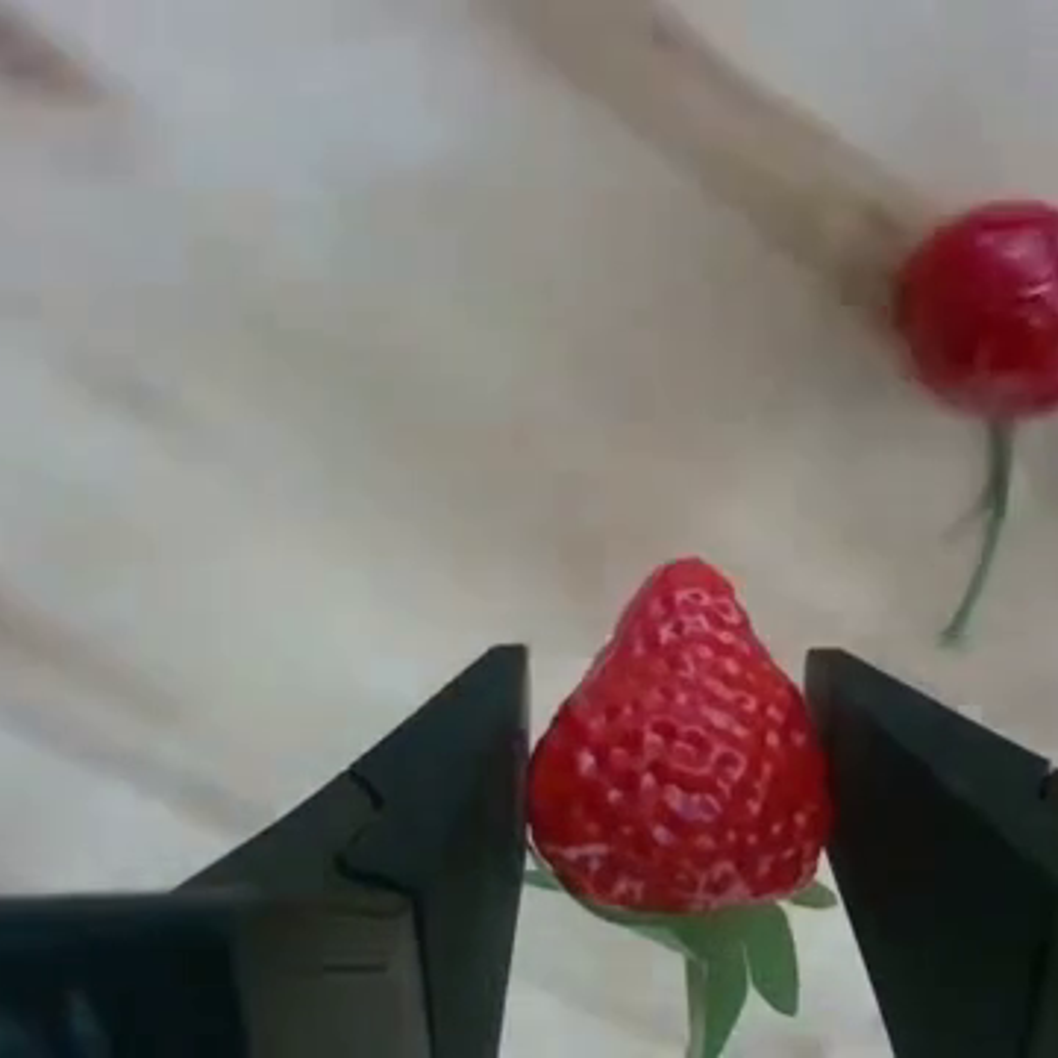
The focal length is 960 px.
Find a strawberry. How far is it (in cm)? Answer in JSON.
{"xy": [674, 747], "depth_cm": 8.9}
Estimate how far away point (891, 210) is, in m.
0.117
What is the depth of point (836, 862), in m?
0.096
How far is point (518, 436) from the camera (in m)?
0.127
